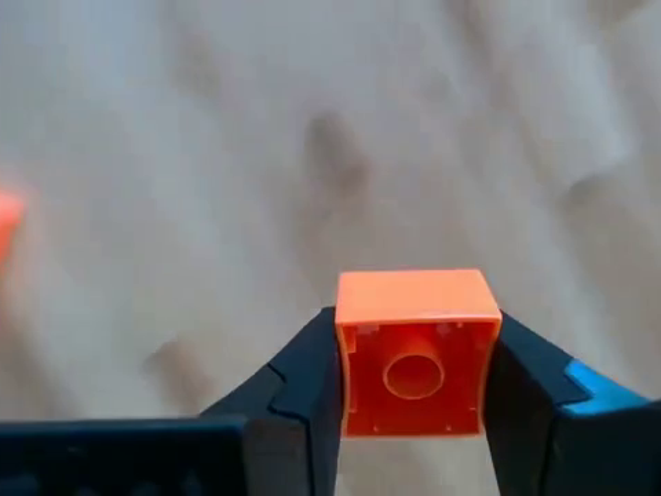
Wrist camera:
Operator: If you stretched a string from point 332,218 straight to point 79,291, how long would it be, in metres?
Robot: 0.112 metres
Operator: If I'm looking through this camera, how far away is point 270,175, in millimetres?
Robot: 184 millimetres
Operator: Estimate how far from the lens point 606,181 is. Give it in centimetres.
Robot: 17.2 centimetres
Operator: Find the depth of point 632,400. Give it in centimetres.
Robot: 6.0 centimetres
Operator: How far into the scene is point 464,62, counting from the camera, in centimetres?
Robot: 17.2 centimetres
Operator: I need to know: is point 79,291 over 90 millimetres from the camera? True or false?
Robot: true
